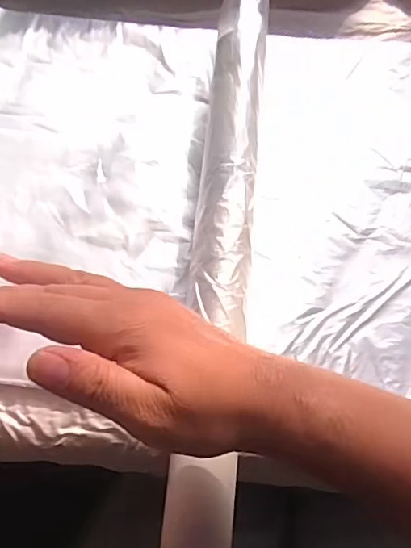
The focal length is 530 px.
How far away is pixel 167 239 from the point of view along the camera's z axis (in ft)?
1.265

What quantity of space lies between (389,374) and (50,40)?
37.8 centimetres

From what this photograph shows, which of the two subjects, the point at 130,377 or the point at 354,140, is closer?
the point at 130,377

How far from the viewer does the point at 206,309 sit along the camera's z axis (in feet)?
1.072

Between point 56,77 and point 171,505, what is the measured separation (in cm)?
34.3

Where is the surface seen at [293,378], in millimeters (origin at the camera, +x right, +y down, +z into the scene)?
(39, 46, 229)

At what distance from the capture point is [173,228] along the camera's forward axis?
0.389 metres

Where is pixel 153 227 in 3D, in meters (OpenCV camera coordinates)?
(-0.038, -0.033, 0.389)

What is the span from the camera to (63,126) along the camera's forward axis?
1.389 feet

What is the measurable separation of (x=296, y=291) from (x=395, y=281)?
0.235 ft

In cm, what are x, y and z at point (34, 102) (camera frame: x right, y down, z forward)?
(-13.6, -13.6, 43.4)

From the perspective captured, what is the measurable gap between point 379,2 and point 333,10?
0.045 meters

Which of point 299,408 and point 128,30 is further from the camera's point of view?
point 128,30

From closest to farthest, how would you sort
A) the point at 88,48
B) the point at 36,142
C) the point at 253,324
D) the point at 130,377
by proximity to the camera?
1. the point at 130,377
2. the point at 253,324
3. the point at 36,142
4. the point at 88,48

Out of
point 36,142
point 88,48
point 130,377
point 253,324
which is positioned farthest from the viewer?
point 88,48

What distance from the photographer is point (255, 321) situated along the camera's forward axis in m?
0.357

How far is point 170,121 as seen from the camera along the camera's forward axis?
425mm

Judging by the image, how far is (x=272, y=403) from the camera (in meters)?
0.220

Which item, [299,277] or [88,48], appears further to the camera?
[88,48]

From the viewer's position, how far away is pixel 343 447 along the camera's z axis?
21.9 centimetres

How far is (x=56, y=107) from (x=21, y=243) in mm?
121

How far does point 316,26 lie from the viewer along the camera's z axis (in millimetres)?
469

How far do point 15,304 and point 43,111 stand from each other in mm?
255
